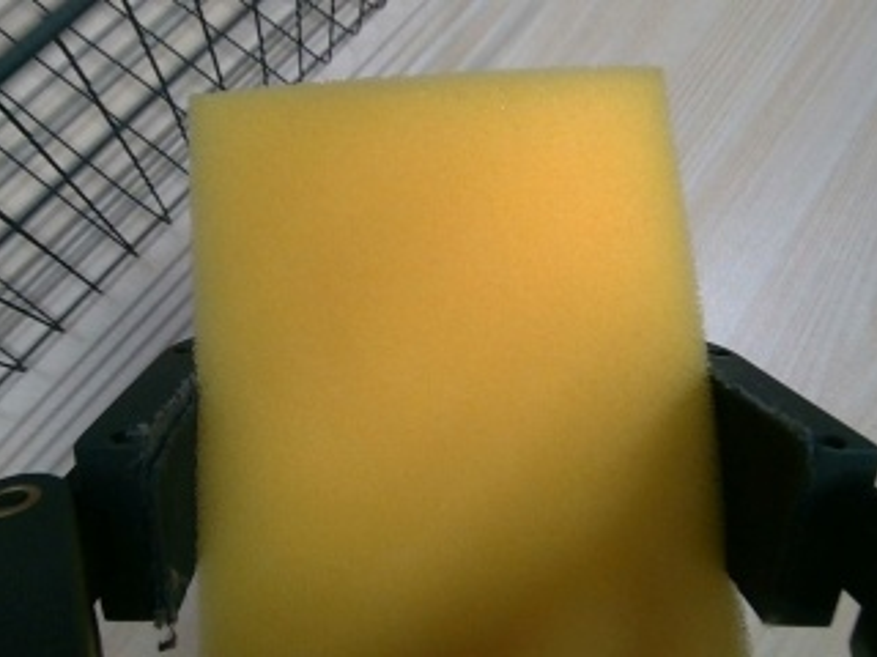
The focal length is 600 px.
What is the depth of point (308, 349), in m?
0.070
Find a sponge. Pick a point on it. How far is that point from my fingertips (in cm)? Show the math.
Where the fingertips would meet: at (440, 368), depth ~ 11.4 cm
Sponge: at (445, 370), depth ~ 7.0 cm
Forward = object depth - fingertip depth = 7.0 - 11.4 = -4.4 cm
Right of the fingertips ~ -0.3 cm
Down from the fingertips ~ -0.3 cm
Straight-line distance = sqrt(forward**2 + right**2 + down**2) = sqrt((-4.4)**2 + (-0.3)**2 + (-0.3)**2) = 4.4 cm
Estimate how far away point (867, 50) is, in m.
0.200
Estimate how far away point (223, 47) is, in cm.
17.4
